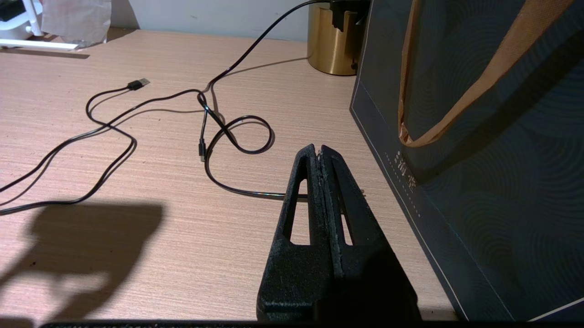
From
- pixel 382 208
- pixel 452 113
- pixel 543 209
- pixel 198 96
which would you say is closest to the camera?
pixel 543 209

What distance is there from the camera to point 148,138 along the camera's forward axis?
377 mm

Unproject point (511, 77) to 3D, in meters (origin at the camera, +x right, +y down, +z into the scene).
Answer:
(0.119, -0.048, 0.159)

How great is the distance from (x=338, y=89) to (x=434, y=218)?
25.9cm

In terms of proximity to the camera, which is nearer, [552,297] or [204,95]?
[552,297]

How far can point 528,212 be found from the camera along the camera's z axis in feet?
0.53

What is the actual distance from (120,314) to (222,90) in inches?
12.48

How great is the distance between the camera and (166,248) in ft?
0.90

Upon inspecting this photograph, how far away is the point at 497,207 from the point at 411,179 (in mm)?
97

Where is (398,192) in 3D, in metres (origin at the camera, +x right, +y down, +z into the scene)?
(0.109, 0.029, 0.308)

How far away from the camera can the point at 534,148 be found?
0.15 meters

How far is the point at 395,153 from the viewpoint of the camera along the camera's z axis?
30.0cm

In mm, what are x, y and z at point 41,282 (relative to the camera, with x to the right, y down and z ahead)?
(-218, 101, 252)

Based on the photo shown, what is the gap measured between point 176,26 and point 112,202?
40.7 centimetres

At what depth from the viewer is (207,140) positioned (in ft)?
1.23

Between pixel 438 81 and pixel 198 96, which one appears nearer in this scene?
pixel 438 81

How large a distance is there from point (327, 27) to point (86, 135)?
0.36 metres

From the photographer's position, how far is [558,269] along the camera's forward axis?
0.494 ft

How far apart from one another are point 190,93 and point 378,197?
30.9cm

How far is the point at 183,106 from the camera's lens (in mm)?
421

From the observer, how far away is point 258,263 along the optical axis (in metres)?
0.26

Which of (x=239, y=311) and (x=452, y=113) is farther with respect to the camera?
(x=239, y=311)

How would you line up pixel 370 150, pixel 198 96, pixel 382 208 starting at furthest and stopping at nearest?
pixel 198 96 → pixel 370 150 → pixel 382 208
